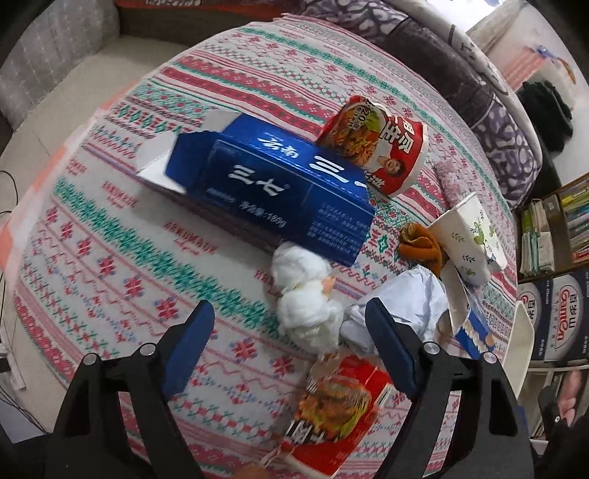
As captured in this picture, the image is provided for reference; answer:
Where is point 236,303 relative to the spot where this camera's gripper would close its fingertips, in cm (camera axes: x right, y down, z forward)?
(-3.4, 0.3, 0.9)

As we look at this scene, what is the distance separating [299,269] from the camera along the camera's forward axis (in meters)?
0.128

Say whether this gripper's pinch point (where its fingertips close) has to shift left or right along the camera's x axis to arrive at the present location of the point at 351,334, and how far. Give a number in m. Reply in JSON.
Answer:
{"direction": "right", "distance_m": 0.036}

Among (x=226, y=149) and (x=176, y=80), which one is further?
(x=176, y=80)

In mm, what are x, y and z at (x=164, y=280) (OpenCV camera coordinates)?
(-82, 24, 131)

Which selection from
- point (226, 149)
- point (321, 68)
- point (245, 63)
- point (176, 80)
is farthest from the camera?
point (321, 68)

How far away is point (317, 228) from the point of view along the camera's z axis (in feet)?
0.426

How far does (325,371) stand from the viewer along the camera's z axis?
12.1 cm

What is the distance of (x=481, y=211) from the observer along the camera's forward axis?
0.165 metres

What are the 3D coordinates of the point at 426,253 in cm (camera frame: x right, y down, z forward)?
(11.5, 0.8, 16.7)

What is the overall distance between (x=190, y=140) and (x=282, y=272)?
0.096 metres

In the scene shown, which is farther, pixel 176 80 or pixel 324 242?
pixel 176 80

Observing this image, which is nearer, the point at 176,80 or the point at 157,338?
the point at 157,338

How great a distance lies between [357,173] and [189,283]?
13.9 cm

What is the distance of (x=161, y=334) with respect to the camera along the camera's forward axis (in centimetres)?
12.2

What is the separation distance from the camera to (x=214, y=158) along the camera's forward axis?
114 millimetres

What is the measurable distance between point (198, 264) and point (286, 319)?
0.066m

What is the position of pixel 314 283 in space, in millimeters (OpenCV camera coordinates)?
(14, 22, 126)

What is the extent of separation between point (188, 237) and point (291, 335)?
0.091m

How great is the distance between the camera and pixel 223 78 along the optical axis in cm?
18.1

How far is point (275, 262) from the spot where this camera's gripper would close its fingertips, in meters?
0.026

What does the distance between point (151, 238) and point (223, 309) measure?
69 mm

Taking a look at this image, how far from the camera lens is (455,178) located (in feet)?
0.770

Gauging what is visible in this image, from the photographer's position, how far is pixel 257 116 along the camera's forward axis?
178mm

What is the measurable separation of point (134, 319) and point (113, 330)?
21mm

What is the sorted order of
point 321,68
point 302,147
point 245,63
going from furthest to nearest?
point 321,68 > point 245,63 > point 302,147

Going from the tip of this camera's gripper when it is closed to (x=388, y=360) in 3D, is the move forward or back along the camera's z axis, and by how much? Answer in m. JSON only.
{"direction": "back", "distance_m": 0.051}
